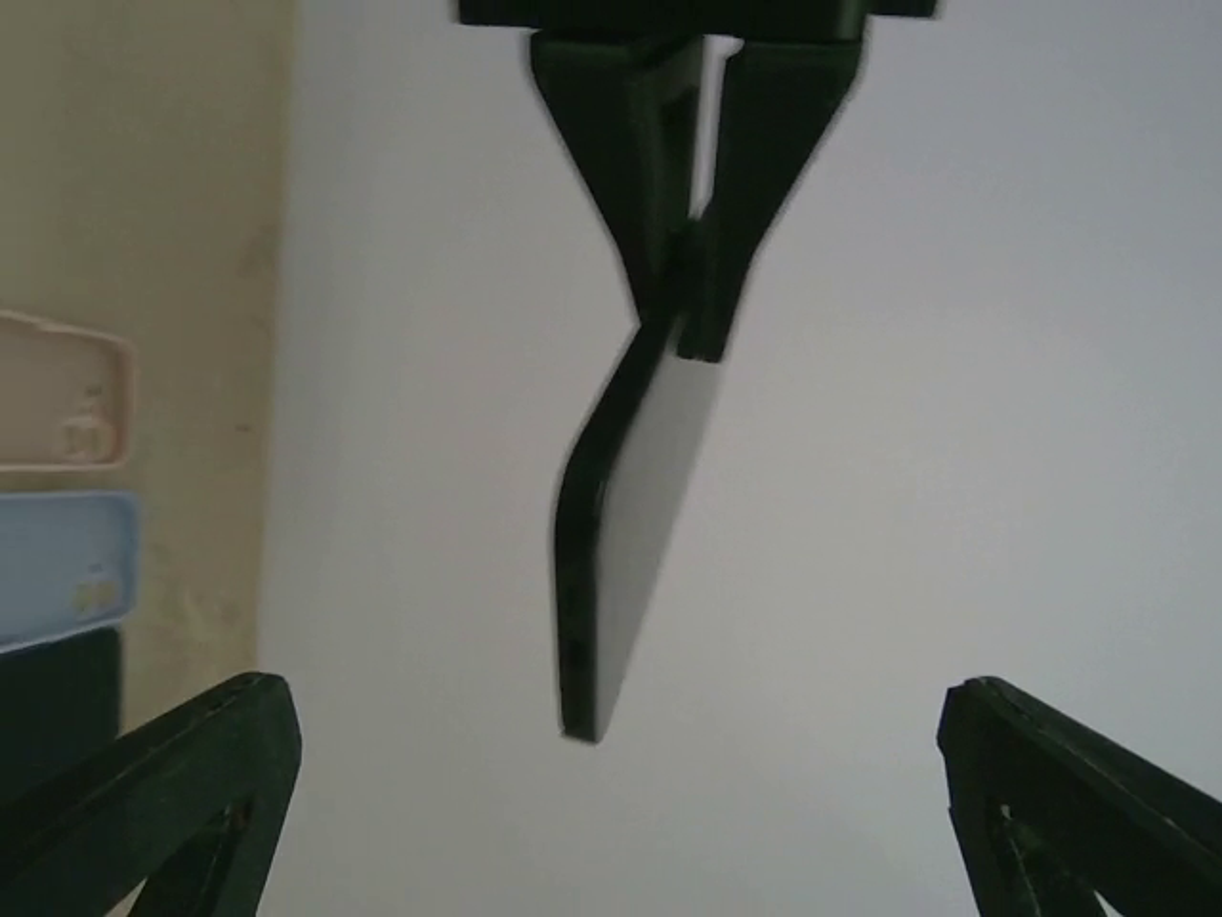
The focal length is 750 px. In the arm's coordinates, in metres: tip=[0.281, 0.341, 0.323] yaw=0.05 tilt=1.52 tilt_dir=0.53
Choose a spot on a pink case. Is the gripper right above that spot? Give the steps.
Pink case: at (65, 377)
Going straight down, the gripper lands: left of the picture
Gap right in the picture ≈ 0.275 m
Gap up in the picture ≈ 0.079 m
Picture right, in the arm's axes = (cos(yaw), sin(yaw)) = (cos(0.05), sin(0.05)) = (0.999, 0.050)
Picture up, in the arm's axes = (-sin(yaw), cos(yaw)) = (-0.050, 0.999)
Move = gap right * picture right + gap up * picture up = 0.275 * (0.999, 0.050) + 0.079 * (-0.050, 0.999) = (0.271, 0.093) m
New position = tip + move = (0.281, 0.341) + (0.271, 0.093) = (0.552, 0.434) m
Length of the move = sqrt(0.271^2 + 0.093^2) = 0.287 m
Lined up (within 0.02 m)? 0.287 >= 0.02, so no
